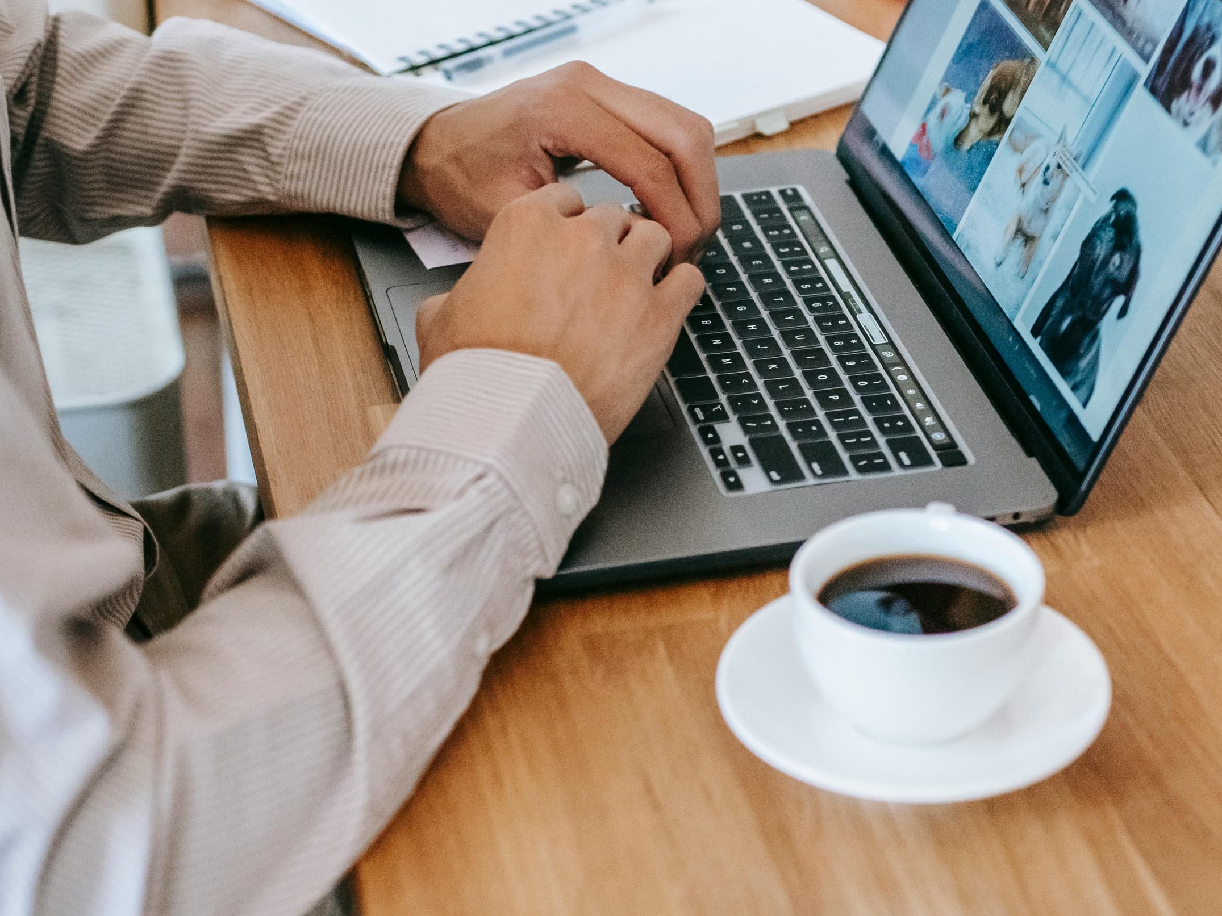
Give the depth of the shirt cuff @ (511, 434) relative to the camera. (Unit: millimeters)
988 mm.

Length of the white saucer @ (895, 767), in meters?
0.134 m.

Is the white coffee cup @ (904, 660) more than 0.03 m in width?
Yep.

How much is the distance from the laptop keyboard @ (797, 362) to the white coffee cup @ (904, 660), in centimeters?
26.9 cm.

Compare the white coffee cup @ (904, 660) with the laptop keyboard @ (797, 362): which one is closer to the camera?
The white coffee cup.

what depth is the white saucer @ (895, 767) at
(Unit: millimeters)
910 mm.

